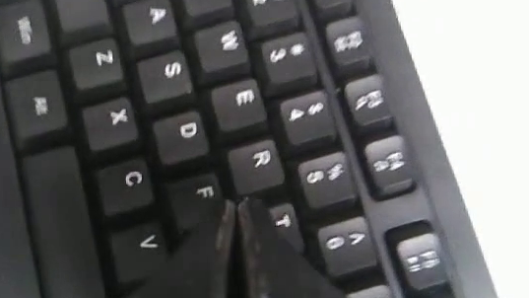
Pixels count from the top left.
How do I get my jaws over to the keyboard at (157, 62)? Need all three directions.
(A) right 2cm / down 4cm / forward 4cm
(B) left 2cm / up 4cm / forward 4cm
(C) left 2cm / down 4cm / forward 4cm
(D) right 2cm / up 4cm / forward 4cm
(B)
